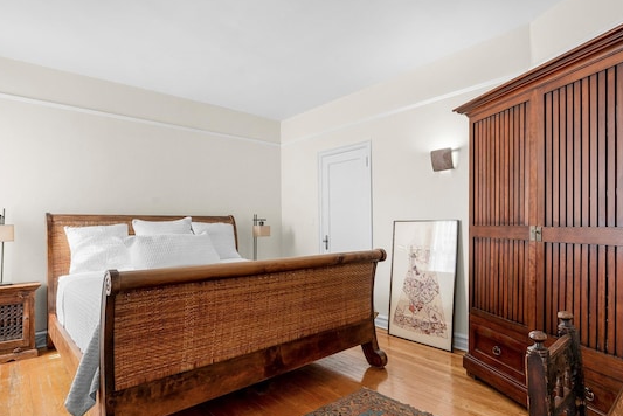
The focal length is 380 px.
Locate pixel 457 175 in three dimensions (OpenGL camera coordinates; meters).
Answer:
(1.30, 0.29, -3.40)

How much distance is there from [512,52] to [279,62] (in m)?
1.98

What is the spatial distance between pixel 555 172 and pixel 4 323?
419 cm

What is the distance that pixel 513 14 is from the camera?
2852mm

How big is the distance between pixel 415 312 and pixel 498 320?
3.94 ft

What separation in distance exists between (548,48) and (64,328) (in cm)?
414

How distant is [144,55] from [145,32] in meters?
0.46

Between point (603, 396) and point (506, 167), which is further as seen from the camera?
point (506, 167)

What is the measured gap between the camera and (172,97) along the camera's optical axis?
4443mm

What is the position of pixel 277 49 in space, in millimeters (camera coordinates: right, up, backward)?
(-299, 1382, -3308)

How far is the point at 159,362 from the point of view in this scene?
1.80 metres

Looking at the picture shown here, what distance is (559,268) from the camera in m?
2.07

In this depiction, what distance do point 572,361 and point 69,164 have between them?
4.17 meters

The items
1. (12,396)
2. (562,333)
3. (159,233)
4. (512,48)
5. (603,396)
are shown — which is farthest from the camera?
(159,233)

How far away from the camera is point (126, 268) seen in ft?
10.9

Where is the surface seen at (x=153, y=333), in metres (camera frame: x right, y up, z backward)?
(-0.75, -0.60, -1.78)

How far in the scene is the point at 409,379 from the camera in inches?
106

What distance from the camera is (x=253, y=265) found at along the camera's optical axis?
208cm

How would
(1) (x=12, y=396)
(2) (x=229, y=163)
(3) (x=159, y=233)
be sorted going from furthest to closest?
(2) (x=229, y=163) > (3) (x=159, y=233) > (1) (x=12, y=396)

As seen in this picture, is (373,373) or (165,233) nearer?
(373,373)

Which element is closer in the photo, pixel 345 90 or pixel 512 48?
pixel 512 48

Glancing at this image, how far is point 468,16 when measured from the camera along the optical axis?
2858 mm

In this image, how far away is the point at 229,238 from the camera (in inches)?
173
